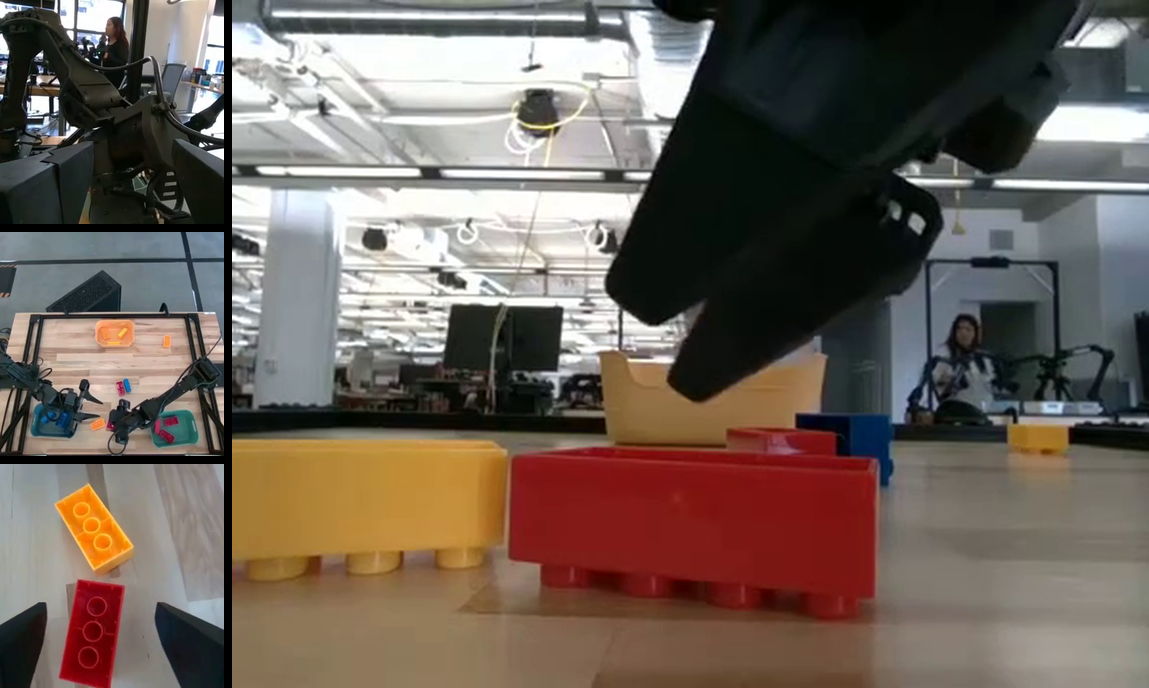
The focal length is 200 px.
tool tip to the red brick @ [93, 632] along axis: 0.8cm.
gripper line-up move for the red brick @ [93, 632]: Left: 0.4cm, then down: 1.9cm.
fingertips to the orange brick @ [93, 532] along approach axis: 4.0cm.
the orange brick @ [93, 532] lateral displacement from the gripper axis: Left: 0.3cm.
